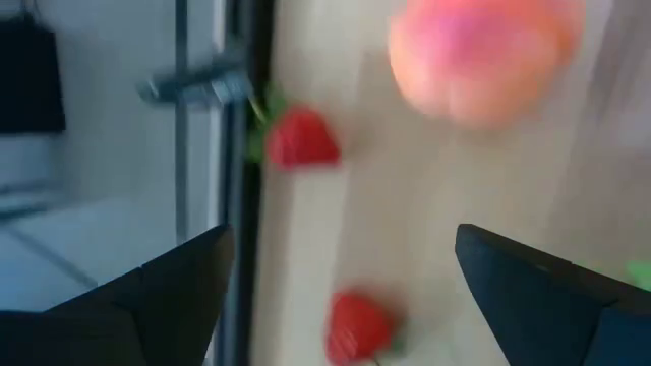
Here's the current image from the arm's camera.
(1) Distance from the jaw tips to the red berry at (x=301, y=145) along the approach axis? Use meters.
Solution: Roughly 0.054 m.
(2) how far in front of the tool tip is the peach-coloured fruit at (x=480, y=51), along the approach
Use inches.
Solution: Roughly 0.3 in.
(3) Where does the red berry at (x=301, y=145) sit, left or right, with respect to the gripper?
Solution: Left.
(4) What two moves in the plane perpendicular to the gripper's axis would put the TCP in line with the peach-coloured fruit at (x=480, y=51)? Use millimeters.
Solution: 35 mm to the right and 58 mm up.
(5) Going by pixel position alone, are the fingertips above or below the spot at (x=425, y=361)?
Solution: Above.
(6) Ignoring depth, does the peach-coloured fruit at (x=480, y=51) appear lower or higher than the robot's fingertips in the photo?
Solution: Higher.
